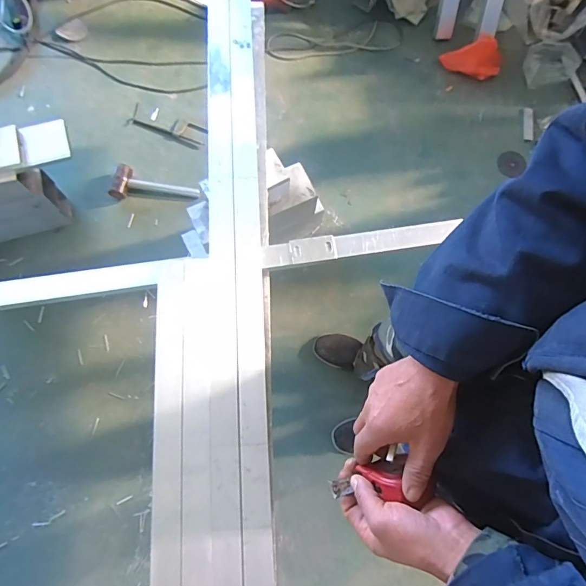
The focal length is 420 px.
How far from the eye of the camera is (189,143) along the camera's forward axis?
140.6 centimetres

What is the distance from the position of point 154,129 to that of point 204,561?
1.267m

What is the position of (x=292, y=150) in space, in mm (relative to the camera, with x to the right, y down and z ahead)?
(-1, -476, 1409)

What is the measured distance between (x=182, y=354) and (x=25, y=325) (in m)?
0.698

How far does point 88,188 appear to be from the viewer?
1350mm

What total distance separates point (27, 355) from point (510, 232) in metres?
1.282

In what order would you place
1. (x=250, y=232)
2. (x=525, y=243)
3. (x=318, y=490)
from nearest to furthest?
(x=525, y=243) < (x=250, y=232) < (x=318, y=490)

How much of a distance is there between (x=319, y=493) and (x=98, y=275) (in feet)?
2.586

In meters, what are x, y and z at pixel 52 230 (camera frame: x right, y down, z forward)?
(-0.742, -0.192, 1.306)

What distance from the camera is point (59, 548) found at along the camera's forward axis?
1070 millimetres

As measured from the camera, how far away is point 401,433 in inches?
15.40

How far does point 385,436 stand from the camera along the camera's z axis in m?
0.400

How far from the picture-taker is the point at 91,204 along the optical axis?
133.4 cm

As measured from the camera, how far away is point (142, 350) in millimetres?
1233

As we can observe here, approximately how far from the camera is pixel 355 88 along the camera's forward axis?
1.485 meters

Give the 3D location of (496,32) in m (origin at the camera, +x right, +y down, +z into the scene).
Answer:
(0.772, -0.988, 1.601)

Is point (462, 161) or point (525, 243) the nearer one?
point (525, 243)

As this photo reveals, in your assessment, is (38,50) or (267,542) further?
(38,50)

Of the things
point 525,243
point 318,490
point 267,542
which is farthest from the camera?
point 318,490

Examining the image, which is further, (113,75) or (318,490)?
(113,75)

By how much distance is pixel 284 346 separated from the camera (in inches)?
48.78

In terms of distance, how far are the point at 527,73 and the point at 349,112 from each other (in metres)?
0.676

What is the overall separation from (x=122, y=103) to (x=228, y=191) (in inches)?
34.16
